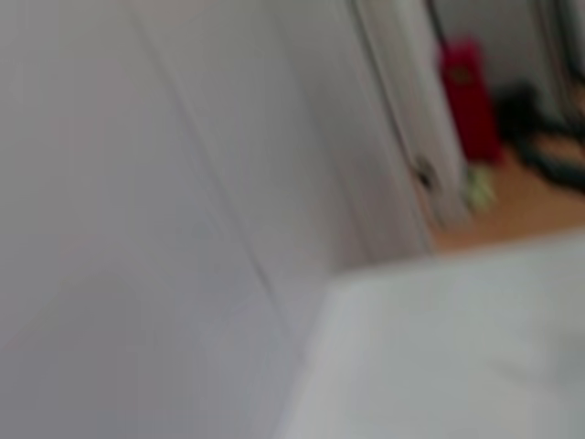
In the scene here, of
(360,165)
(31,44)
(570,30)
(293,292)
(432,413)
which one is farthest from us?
(570,30)

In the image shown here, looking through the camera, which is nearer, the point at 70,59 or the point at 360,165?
the point at 70,59

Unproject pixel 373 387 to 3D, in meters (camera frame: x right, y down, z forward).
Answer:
(0.107, 0.203, 0.686)

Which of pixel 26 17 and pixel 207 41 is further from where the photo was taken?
pixel 207 41

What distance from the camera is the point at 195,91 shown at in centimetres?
66.6

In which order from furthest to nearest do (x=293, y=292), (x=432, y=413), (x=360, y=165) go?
(x=360, y=165) > (x=293, y=292) > (x=432, y=413)

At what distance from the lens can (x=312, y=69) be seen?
3.326 ft

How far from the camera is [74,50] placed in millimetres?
499

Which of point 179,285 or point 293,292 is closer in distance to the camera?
point 179,285

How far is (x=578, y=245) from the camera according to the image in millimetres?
775

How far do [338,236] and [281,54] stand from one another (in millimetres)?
330

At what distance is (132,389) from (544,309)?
49.6cm

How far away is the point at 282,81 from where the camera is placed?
2.995ft

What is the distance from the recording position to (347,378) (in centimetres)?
72.3

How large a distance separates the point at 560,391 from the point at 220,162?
0.45 m

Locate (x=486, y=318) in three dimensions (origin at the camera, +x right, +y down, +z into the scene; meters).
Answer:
(0.256, 0.124, 0.717)

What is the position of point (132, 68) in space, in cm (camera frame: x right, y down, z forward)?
(-15.6, -15.6, 56.9)

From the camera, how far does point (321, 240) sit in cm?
92.7

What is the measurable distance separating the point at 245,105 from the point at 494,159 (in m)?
2.07

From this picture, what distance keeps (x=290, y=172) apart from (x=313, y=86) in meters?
0.23

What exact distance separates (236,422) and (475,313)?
342 millimetres

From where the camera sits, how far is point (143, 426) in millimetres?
487

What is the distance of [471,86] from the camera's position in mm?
2442
